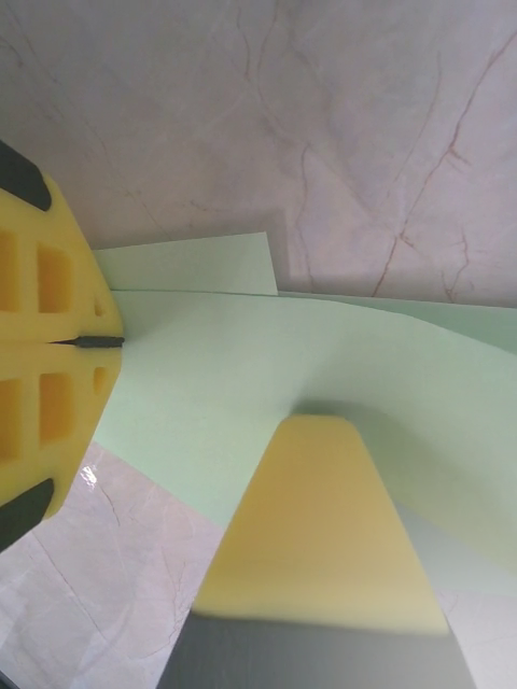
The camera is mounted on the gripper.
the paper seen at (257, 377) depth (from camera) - 9.1cm
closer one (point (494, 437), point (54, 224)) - point (54, 224)
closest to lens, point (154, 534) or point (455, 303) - point (455, 303)
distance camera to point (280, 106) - 6.4cm
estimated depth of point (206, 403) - 9.8cm
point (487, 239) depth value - 7.0cm
